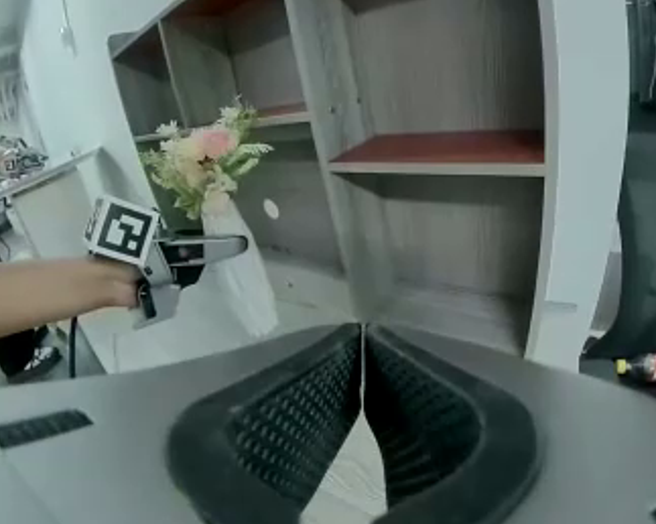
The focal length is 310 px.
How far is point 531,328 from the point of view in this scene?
0.325 meters

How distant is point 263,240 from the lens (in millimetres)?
790

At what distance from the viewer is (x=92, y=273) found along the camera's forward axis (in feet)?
1.106

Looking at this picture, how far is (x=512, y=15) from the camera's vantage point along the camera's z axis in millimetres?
226

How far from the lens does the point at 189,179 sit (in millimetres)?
365

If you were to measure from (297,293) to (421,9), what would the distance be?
0.531m

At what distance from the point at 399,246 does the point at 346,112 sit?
0.254 metres

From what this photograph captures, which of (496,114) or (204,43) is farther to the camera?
(204,43)

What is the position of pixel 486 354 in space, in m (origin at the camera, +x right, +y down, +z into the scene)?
(0.048, 0.031, 0.090)

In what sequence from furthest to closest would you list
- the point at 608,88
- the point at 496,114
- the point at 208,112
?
the point at 208,112, the point at 496,114, the point at 608,88

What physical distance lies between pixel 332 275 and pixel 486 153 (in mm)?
418

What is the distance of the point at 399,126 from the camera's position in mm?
397

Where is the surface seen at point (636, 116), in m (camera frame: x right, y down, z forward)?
(0.549, -0.224, 0.339)

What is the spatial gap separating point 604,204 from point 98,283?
2.061 feet

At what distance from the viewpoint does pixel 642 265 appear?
0.421 meters

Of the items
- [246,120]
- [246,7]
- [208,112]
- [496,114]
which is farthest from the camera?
[208,112]

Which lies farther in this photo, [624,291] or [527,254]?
[624,291]

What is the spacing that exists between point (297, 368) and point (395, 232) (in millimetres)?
447

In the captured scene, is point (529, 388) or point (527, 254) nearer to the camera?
point (529, 388)

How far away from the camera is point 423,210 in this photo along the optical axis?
17.87 inches

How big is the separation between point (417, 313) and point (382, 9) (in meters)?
0.458

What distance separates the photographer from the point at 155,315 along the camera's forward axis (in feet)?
1.277

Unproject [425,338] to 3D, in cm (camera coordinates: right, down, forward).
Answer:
(3.2, 2.7, 10.3)
